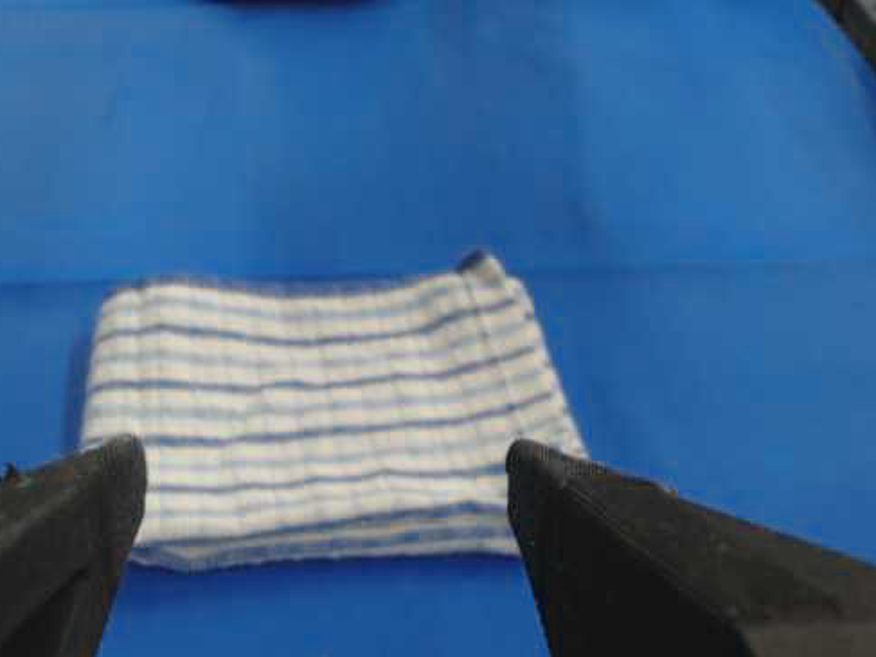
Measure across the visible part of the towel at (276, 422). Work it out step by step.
Actual size ≈ 18.6 cm
Opposite edges: (79, 438), (565, 400)
Size in the image = √((565 - 79)² + (438 - 400)²) = 487 px
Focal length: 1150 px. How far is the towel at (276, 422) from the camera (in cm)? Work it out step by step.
Depth = focal length × actual size / size in the image = 1150 × 18.6 / 487 = 43.9 cm
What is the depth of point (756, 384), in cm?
46.7
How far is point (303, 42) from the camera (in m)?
0.669
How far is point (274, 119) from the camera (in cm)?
61.1
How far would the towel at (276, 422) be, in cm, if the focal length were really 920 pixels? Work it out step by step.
Depth = focal length × actual size / size in the image = 920 × 18.6 / 487 = 35.1 cm
